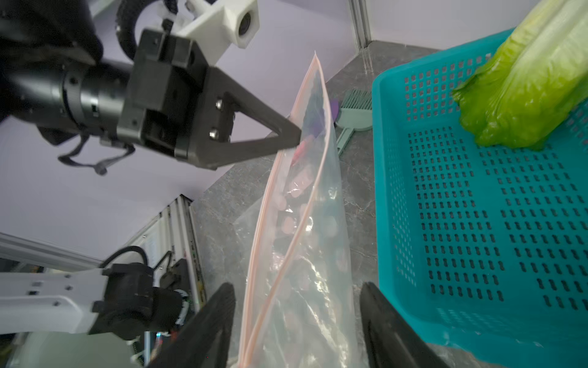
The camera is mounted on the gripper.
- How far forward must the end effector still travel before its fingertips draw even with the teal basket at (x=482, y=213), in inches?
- 6.5 inches
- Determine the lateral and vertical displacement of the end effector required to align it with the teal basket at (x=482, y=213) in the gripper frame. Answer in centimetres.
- right 24.7 centimetres and down 7.3 centimetres
